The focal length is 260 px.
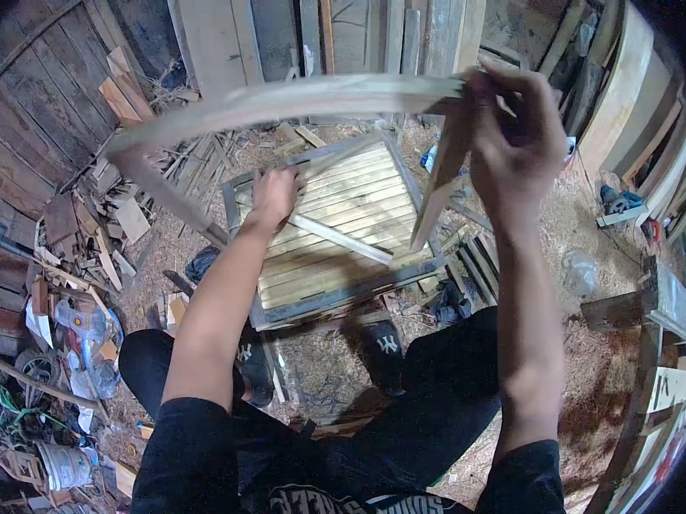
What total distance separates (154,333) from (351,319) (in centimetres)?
54.9

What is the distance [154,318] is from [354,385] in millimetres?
810

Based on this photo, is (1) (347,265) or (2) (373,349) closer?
(1) (347,265)

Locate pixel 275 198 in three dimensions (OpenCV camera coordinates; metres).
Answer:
(-0.115, -0.101, 0.436)

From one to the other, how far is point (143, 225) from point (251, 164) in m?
0.573

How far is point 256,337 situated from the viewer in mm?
739

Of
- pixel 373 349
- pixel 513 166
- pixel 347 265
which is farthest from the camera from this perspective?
pixel 373 349

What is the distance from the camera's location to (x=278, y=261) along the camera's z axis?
0.502m

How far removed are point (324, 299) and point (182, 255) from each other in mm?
733

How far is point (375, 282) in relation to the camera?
492mm

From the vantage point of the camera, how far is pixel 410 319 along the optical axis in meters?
0.786

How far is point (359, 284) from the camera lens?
0.492 metres

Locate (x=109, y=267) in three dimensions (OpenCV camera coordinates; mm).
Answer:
(-1087, 41, 870)

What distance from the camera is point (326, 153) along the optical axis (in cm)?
55.2

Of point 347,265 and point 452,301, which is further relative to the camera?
point 452,301

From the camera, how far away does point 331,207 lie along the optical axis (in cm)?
53.2

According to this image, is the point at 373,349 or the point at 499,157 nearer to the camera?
the point at 499,157

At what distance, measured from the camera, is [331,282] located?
493 millimetres

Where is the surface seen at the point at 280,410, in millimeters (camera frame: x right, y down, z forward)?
(-193, 487, 717)

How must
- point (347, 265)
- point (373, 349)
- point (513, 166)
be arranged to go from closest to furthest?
point (513, 166)
point (347, 265)
point (373, 349)

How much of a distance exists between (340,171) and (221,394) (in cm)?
47.2

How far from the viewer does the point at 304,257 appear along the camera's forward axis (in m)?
0.504

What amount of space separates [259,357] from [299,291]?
371mm
